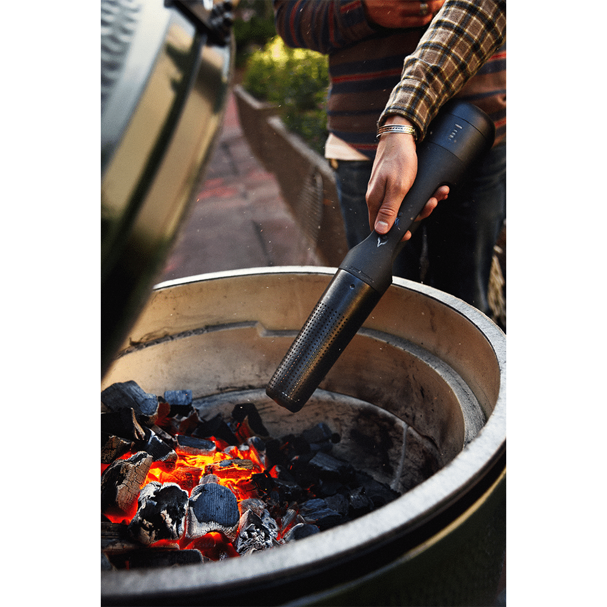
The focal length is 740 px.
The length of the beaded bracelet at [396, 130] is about 6 centimetres.
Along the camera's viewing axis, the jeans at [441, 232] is 148 centimetres out.
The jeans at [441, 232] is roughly 32 centimetres across.
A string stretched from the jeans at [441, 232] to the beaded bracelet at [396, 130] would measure 38 centimetres.
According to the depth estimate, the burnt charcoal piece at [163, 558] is 101 centimetres from the camera.
